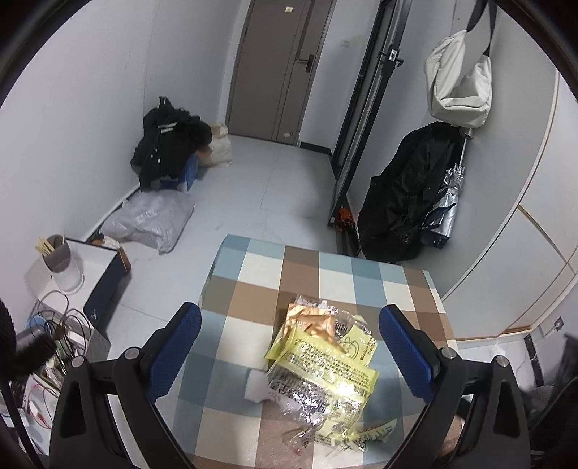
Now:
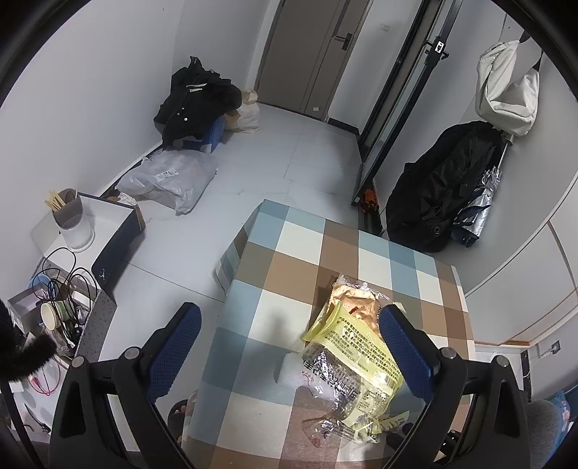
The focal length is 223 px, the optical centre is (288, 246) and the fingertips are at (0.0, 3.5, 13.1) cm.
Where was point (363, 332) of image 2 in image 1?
[323, 348]
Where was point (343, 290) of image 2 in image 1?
[297, 310]
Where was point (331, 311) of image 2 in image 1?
[289, 331]
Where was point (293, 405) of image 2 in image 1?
[264, 419]
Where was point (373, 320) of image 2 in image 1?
[329, 334]
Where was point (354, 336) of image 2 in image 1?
[314, 354]
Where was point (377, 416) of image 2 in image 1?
[352, 424]
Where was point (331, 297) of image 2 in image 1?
[287, 318]
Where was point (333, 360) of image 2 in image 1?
[296, 379]
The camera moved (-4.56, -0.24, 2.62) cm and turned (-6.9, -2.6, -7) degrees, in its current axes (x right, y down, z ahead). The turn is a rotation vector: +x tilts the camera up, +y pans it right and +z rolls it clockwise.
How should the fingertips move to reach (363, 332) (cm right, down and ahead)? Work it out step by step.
In image 1: (323, 348)
Lens distortion: too large to triangulate
Depth ≈ 20.9 cm
Right of the camera ≈ 7.8 cm
Down from the camera ≈ 8.9 cm
From the fingertips = (right, down, depth) − fingertips = (7.8, 8.9, 20.9) − (0.0, 3.5, 13.1) = (7.8, 5.4, 7.8) cm
Would the fingertips close on that exact spot? no
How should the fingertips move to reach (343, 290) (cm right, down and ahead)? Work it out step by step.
In image 1: (297, 310)
Lens distortion: small
Corrected for the turn = (297, 310) rotated by (6.9, 2.6, 7) degrees = (301, 283)
Shift in x = 301 − 343 = -42 px
Pixels from centre = 301 − 288 = 13 px
Depth = (focal length × move right − pixels from centre × move ahead) ÷ shift = (223 × (-4.56) − 13 × 2.62) ÷ (-42) = (-1016.88 − 34.06) ÷ (-42) = -1050.94 ÷ (-42) = 25.0 cm
Right of the camera ≈ 6.4 cm
Down from the camera ≈ 5.2 cm
From the fingertips = (right, down, depth) − fingertips = (6.4, 5.2, 25.0) − (0.0, 3.5, 13.1) = (6.4, 1.7, 11.9) cm
Would the fingertips close on that exact spot? no
